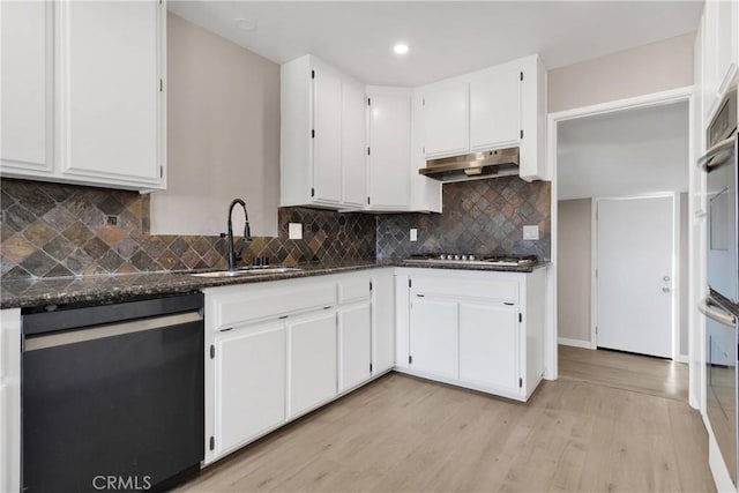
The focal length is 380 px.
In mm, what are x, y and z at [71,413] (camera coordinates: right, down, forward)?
(-1019, 571, 1295)

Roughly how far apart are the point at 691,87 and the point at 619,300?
248 cm

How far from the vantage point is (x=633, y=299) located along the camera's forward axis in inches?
162

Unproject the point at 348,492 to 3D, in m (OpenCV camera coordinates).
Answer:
(-0.09, 1.06, 1.63)

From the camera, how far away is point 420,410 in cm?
242

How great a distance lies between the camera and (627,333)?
411cm

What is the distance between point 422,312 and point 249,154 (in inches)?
67.1

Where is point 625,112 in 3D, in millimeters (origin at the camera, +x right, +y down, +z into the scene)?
(1952, -1022, 2896)

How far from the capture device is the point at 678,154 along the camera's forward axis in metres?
3.49

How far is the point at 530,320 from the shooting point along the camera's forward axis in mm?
2570

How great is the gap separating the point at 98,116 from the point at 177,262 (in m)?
0.86

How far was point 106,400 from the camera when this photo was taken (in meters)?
1.38

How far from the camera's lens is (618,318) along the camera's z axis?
164 inches

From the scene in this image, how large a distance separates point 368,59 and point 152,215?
6.02 feet

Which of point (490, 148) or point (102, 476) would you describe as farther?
point (490, 148)

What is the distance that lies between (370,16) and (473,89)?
44.1 inches

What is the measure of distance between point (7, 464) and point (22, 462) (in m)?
0.04

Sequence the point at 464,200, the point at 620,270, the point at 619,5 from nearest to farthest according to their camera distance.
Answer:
the point at 619,5
the point at 464,200
the point at 620,270

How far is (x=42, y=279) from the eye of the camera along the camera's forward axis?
170 centimetres

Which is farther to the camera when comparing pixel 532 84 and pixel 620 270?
pixel 620 270

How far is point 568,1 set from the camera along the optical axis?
2127 mm

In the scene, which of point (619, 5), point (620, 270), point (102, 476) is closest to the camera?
point (102, 476)
